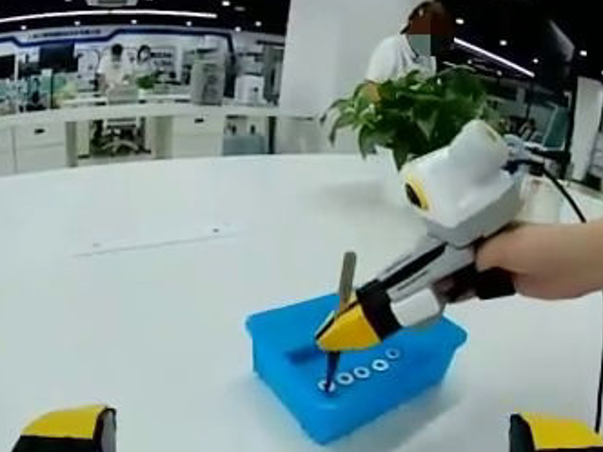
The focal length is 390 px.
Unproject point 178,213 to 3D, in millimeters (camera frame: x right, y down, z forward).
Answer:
(-226, -23, 682)

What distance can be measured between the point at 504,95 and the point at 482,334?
5344 mm

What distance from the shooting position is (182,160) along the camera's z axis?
1076mm

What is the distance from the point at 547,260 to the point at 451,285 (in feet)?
0.233

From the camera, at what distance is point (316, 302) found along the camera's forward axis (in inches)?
13.93

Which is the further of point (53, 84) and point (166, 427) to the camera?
point (53, 84)

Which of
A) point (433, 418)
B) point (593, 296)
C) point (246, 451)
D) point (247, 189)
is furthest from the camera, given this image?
point (247, 189)

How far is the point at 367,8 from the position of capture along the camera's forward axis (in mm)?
2783

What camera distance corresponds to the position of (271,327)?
12.92 inches

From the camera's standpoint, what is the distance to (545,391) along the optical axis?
1.008ft

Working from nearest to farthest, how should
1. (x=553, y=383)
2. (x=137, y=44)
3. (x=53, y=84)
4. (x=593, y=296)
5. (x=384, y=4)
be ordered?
(x=553, y=383) → (x=593, y=296) → (x=384, y=4) → (x=53, y=84) → (x=137, y=44)

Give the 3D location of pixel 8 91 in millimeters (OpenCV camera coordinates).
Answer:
(-3869, -1755, 3701)

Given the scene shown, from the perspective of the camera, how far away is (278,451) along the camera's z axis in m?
0.248

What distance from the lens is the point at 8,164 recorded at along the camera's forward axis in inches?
76.70

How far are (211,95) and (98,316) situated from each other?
121.52 inches

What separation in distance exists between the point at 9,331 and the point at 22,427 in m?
0.142

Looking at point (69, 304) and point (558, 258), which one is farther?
point (69, 304)

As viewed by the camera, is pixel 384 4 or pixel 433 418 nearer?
pixel 433 418

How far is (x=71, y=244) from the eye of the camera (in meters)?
0.519

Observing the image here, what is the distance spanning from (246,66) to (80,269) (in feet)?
17.857

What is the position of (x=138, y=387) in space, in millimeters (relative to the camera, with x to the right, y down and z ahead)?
(-141, 139, 289)

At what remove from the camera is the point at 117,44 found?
4.576m

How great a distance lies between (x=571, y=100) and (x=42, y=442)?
247.8 cm
